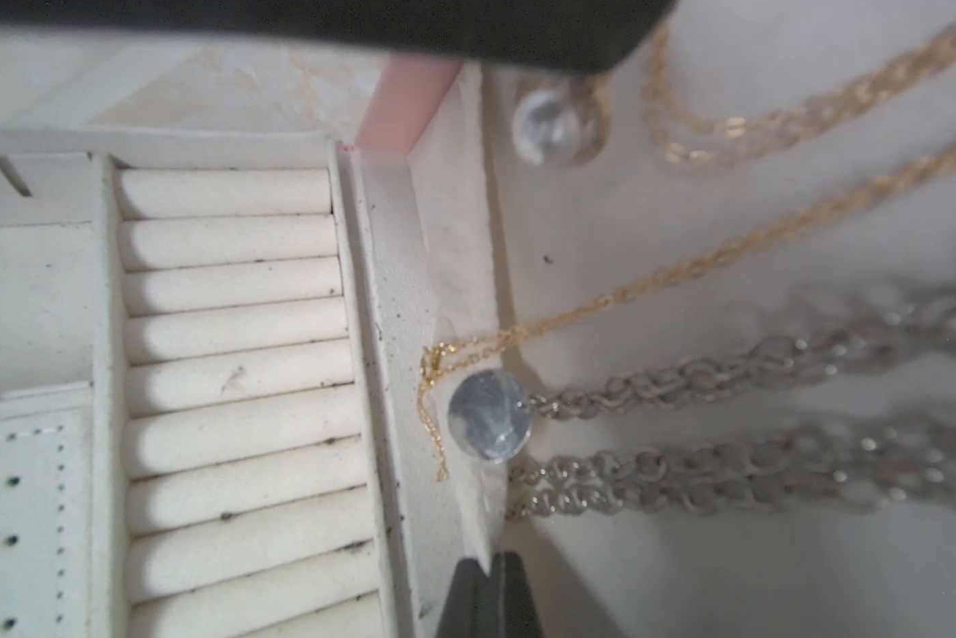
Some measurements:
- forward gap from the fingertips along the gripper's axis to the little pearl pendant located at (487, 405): 12 millimetres
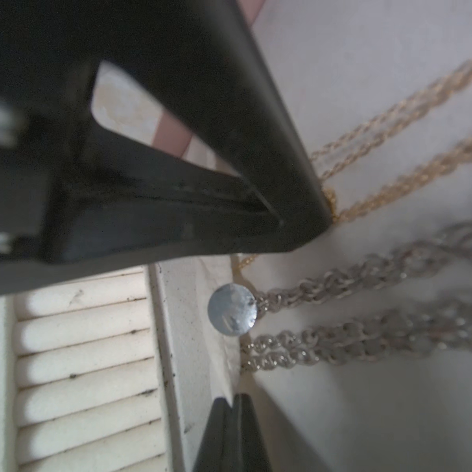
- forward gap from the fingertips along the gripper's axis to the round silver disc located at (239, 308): 10 millimetres
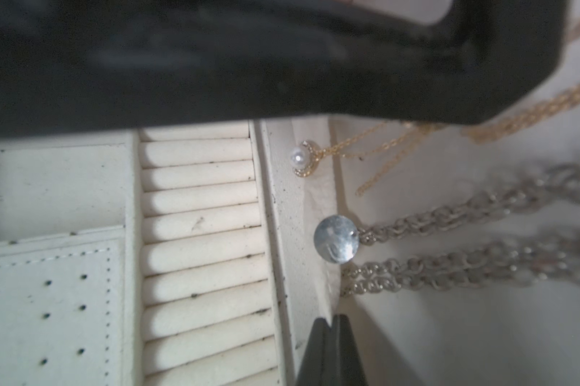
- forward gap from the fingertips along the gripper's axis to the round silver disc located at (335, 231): 14 millimetres
